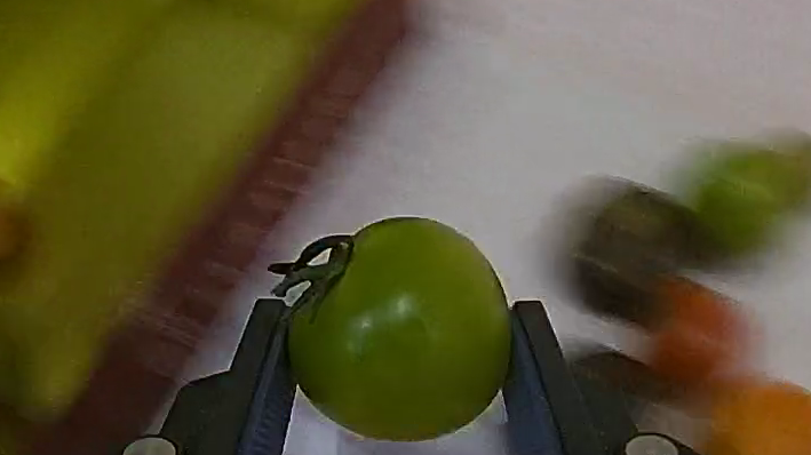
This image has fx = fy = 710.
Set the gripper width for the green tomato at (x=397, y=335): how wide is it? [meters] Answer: About 0.034 meters
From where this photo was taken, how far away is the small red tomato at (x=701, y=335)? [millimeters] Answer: About 167 millimeters
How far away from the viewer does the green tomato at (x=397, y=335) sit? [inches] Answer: About 3.9 inches
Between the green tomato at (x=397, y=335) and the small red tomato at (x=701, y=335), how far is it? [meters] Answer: About 0.108 meters
